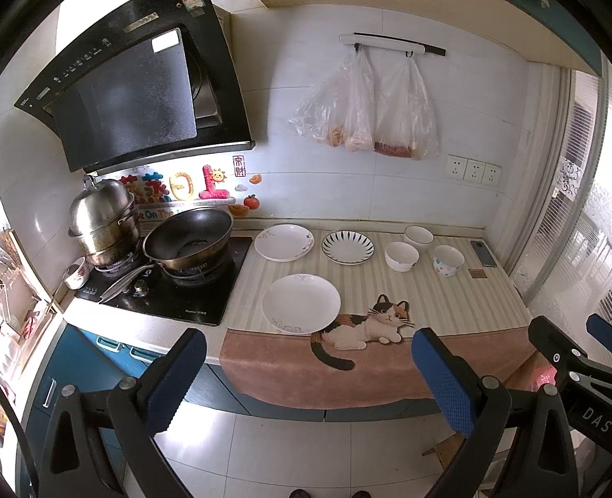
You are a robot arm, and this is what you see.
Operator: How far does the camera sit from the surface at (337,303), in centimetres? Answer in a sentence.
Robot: Relative to the camera, the surface at (337,303) sits at a depth of 65.5cm.
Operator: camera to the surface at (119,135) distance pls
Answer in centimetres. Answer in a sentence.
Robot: The surface at (119,135) has a depth from the camera of 54.1cm.
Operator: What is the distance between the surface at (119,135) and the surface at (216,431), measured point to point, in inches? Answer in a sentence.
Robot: The straight-line distance between the surface at (119,135) and the surface at (216,431) is 52.8in.
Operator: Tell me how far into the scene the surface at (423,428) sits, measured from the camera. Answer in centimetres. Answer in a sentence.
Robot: From the lens, the surface at (423,428) is about 93.1cm away.
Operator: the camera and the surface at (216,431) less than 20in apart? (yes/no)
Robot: no
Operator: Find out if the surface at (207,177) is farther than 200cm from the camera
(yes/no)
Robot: no
